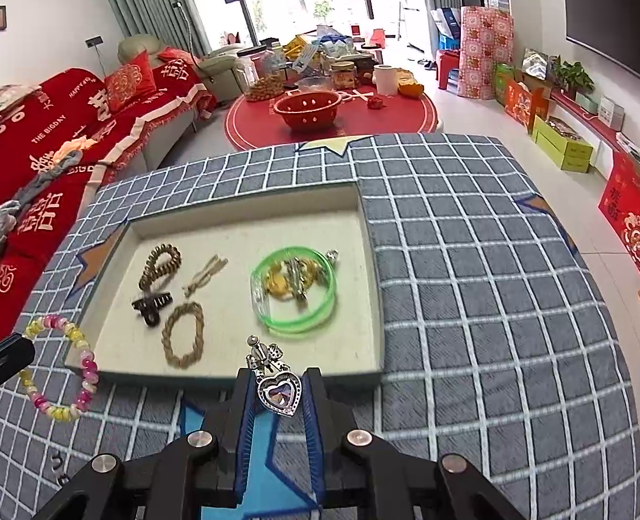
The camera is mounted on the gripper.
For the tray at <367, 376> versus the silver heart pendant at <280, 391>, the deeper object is the tray.
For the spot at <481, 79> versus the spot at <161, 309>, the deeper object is the spot at <481, 79>.
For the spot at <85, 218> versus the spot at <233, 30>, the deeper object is the spot at <233, 30>.
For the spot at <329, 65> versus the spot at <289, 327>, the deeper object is the spot at <329, 65>.
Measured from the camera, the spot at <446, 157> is 41.1 centimeters away.
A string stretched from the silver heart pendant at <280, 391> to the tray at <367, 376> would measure 9.3 centimeters.
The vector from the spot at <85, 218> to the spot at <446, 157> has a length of 61.4 centimeters.
